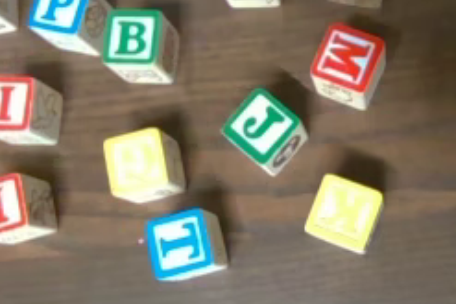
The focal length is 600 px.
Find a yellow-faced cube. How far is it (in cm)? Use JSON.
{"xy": [348, 207], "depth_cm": 28.8}
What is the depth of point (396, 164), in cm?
31.8
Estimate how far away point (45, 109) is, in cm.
32.8
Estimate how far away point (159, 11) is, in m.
0.314
